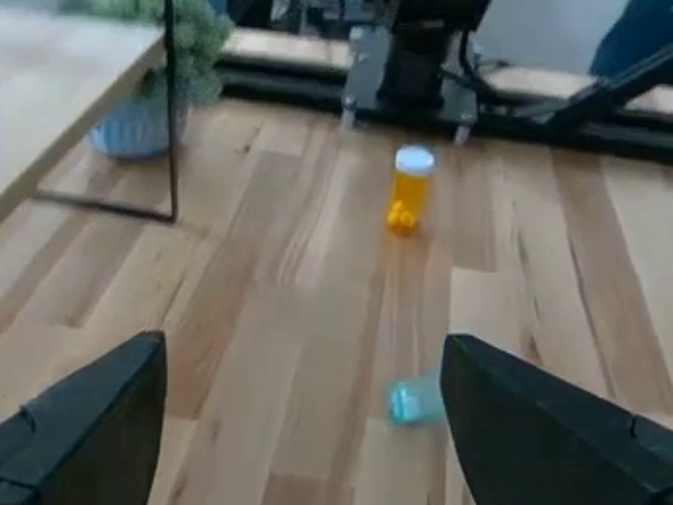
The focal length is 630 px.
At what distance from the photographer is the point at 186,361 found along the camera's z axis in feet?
1.195

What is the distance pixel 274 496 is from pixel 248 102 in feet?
1.400

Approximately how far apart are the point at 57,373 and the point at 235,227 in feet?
0.574

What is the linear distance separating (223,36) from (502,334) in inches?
12.37

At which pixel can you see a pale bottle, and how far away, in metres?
[416, 400], 0.350 metres

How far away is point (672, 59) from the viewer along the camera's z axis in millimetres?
558

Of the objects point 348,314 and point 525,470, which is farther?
point 348,314

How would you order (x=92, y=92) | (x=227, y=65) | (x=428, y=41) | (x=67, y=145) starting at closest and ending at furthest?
(x=67, y=145)
(x=92, y=92)
(x=428, y=41)
(x=227, y=65)

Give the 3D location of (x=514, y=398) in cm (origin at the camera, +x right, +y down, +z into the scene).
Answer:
(2.3, 1.9, 8.7)

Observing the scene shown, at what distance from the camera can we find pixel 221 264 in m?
0.435

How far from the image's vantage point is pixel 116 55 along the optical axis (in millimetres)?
340

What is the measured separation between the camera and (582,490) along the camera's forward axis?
0.074 m

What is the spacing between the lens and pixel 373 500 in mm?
314

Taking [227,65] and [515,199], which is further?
[227,65]

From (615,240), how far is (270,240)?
26.6 centimetres

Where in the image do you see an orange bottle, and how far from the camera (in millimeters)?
(410, 192), 469 millimeters

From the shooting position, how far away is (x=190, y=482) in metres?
0.307

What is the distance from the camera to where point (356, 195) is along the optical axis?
520 mm

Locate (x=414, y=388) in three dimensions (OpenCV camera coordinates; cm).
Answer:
(4.1, 7.5, 35.3)
